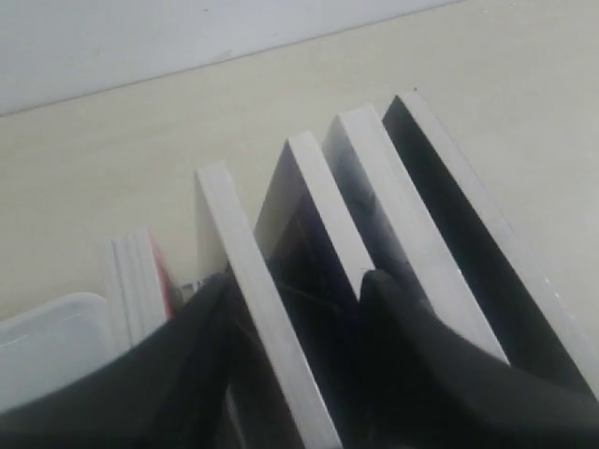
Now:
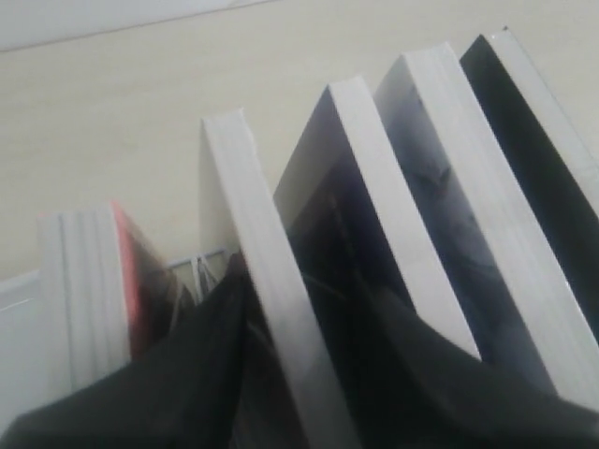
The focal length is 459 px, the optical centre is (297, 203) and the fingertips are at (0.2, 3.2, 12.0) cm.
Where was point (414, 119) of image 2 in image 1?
[351, 166]
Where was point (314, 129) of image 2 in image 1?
[281, 173]
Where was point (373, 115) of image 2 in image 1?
[322, 162]
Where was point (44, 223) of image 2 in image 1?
[102, 246]
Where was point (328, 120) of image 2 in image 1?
[290, 166]
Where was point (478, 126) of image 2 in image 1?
[398, 171]
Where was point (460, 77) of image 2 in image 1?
[382, 131]
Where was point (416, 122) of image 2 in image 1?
[353, 168]
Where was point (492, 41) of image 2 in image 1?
[406, 101]
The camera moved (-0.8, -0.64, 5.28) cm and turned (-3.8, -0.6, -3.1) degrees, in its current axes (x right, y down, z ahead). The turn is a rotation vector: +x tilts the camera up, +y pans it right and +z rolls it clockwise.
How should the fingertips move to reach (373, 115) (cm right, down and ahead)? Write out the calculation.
In image 1: (322, 162)
Lens distortion: small
Corrected for the turn = (322, 162) rotated by (3.8, 0.6, 3.1) degrees = (330, 133)
Disparity in x = 330 - 373 = -43 px
Pixels from centre = 330 - 297 = 33 px
Depth = (focal length * move right - pixels from centre * move ahead) / disparity = (459 * (-0.8) - 33 * 5.28) / (-43) = (-367.2 - 174.24) / (-43) = -541.44 / (-43) = 12.6 cm
Right of the camera = (x - centre x) * depth / focal length = (373 - 297) * 12.6 / 459 = 2.1 cm
Down from the camera = (y - centre y) * depth / focal length = (115 - 203) * 12.6 / 459 = -2.4 cm
Offset = (right, down, depth) - fingertips = (2.1, -2.4, 12.6) - (0.2, 3.2, 12.0) = (1.9, -5.6, 0.6) cm
Between the fingers? no
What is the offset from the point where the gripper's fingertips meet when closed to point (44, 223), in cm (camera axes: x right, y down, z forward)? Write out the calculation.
In image 1: (102, 246)
Lens distortion: small
Corrected for the turn = (102, 246) rotated by (3.8, 0.6, 3.1) degrees = (107, 205)
Disparity in x = 107 - 44 = 63 px
Pixels from centre = 107 - 297 = -190 px
Depth = (focal length * move right - pixels from centre * move ahead) / disparity = (459 * (-0.8) - (-190) * 5.28) / 63 = (-367.2 - (-1003.2)) / 63 = 636 / 63 = 10.1 cm
Right of the camera = (x - centre x) * depth / focal length = (44 - 297) * 10.1 / 459 = -5.6 cm
Down from the camera = (y - centre y) * depth / focal length = (223 - 203) * 10.1 / 459 = 0.4 cm
Offset = (right, down, depth) - fingertips = (-5.6, 0.4, 10.1) - (0.2, 3.2, 12.0) = (-5.8, -2.8, -1.9) cm
Between the fingers? no
